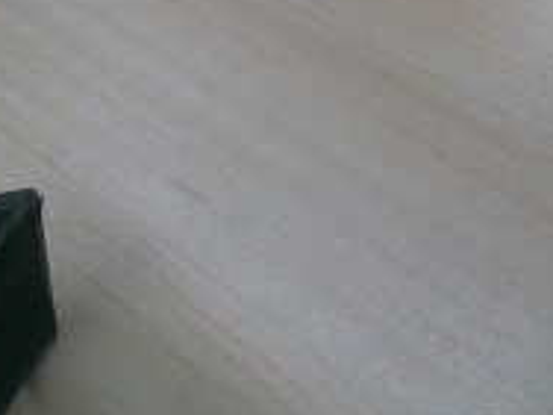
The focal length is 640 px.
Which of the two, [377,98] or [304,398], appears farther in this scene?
[377,98]

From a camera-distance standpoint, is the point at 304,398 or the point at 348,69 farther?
the point at 348,69

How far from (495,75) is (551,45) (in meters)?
0.01

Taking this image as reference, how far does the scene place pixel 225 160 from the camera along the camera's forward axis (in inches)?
4.47

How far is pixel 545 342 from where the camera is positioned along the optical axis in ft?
0.32

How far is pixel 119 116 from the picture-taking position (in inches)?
4.64

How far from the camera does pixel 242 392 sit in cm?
9.7

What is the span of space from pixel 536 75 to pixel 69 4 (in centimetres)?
9.4

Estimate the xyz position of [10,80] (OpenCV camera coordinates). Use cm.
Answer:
(-5.1, -2.4, 12.2)

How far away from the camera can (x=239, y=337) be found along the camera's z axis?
0.329 ft

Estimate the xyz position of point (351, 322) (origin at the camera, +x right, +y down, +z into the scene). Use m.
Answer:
(0.012, 0.018, 0.100)

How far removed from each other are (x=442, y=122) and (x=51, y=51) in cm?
7.6

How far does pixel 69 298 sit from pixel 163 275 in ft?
0.05

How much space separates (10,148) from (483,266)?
0.09 meters

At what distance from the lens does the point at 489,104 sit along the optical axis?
11.7 centimetres

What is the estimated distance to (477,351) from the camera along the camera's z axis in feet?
0.32

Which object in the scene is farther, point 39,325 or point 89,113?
point 89,113

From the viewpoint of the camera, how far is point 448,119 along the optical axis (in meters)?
0.12

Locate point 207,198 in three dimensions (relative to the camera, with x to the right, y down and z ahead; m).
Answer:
(-0.012, -0.002, 0.110)

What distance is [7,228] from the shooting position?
0.244 ft

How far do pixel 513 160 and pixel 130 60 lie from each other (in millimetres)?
74
